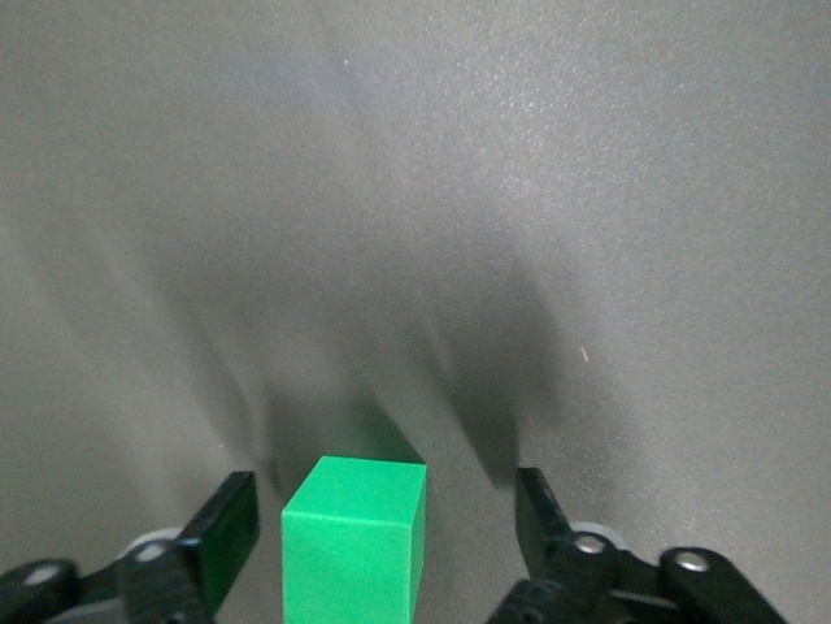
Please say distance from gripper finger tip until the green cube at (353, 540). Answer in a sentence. The green cube at (353, 540) is 3.7 cm away.
